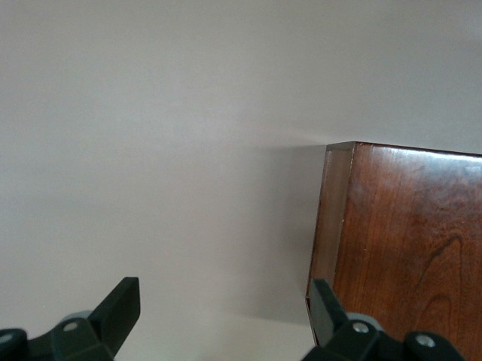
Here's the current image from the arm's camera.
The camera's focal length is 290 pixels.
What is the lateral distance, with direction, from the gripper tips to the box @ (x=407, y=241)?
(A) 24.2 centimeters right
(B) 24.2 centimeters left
A

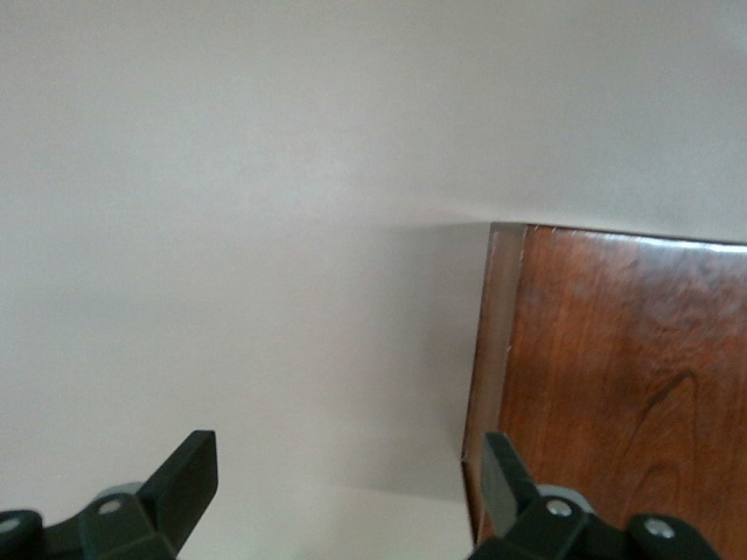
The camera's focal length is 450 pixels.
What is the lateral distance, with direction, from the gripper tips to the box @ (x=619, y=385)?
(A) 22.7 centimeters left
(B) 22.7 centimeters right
B

